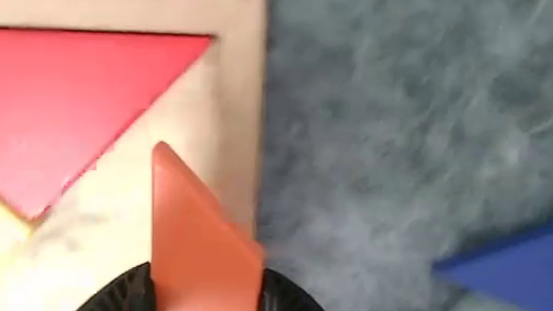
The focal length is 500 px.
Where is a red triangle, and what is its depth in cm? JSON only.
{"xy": [25, 106], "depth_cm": 12.7}
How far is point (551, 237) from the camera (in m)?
0.136
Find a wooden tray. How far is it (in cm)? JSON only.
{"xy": [96, 233], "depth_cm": 14.7}
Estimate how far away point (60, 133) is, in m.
0.129
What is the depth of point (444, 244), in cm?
14.8
